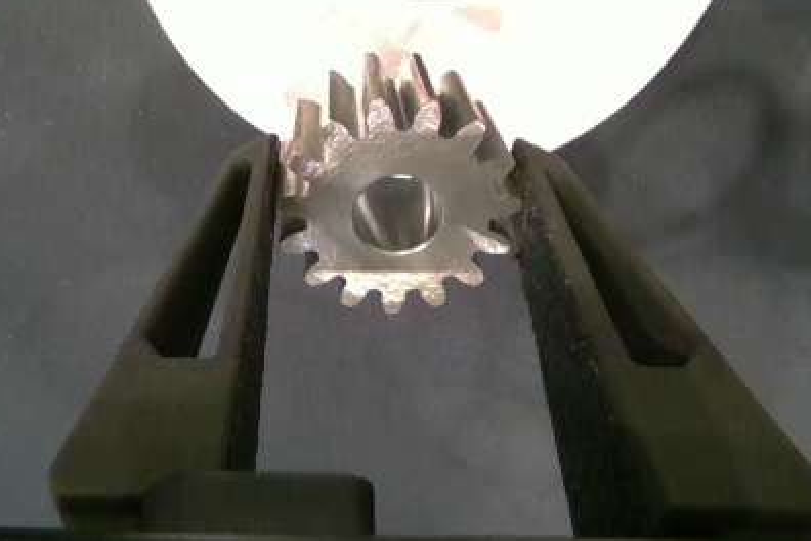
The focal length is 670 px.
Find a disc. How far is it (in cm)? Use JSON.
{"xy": [556, 37], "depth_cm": 15.7}
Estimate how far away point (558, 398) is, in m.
0.10
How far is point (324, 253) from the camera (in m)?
0.12
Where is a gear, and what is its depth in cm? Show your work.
Pixel: (369, 203)
Opposite edges: (283, 184), (504, 184)
Apparent size = 504 - 283 = 221 px
Physical size: about 3.7 cm
Distance = focal length * physical size / apparent size = 670 * 3.7 / 221 = 11.2 cm
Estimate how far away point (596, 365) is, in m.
0.08
